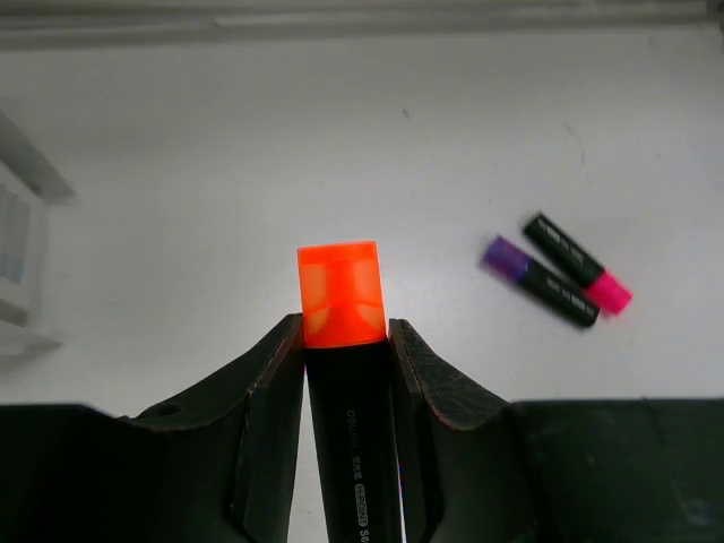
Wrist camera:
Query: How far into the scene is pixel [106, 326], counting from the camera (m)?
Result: 0.293 metres
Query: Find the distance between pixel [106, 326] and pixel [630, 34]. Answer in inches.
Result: 23.0 inches
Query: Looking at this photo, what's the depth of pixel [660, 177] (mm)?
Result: 430 millimetres
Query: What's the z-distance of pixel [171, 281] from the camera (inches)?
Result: 12.2 inches
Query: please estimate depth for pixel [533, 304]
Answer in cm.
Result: 36.1 centimetres
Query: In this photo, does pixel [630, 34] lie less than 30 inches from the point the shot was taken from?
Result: yes
